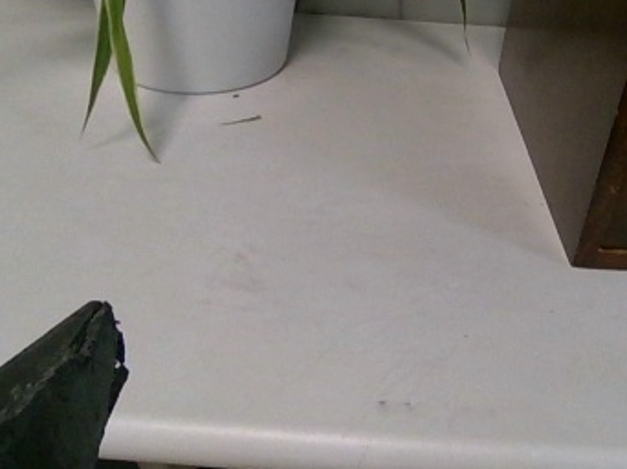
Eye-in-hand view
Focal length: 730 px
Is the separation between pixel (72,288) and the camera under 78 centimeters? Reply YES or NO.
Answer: YES
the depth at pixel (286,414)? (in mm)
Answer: Close to 317 millimeters.
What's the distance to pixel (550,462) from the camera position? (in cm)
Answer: Its depth is about 30.0 centimeters.
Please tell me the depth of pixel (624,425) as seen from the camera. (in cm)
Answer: Close to 31.1 centimeters.
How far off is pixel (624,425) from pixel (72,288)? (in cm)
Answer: roughly 27.1 centimeters
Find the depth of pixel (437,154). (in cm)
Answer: 49.9 centimeters.
